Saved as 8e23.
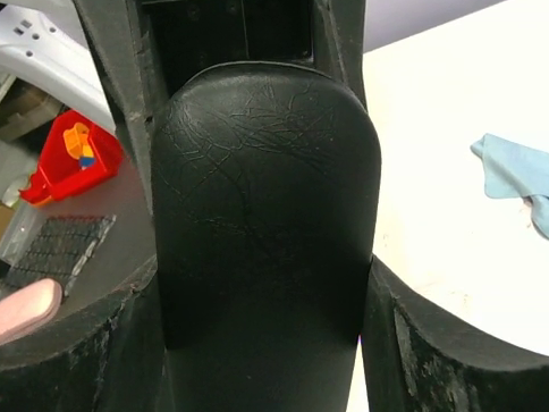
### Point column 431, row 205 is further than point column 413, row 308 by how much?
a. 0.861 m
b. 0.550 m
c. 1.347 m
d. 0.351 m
d

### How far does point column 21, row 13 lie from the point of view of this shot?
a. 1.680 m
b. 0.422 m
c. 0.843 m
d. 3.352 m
b

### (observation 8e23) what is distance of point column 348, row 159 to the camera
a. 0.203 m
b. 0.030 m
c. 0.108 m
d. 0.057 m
c

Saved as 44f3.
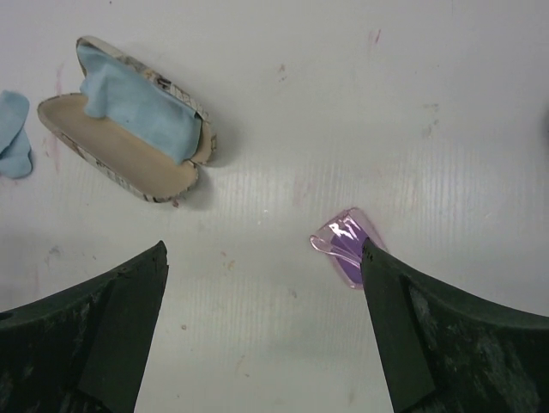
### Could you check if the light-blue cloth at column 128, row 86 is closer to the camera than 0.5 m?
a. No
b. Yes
b

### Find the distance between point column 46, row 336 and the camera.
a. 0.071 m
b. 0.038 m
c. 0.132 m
a

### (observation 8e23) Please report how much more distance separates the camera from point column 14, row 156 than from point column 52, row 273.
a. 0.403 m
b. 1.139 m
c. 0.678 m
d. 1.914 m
d

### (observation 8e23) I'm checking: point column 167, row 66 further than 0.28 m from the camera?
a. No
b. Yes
a

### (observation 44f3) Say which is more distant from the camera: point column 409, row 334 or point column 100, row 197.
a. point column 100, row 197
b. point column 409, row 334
a

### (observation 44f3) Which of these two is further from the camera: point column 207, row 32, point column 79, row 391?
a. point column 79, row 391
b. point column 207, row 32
b

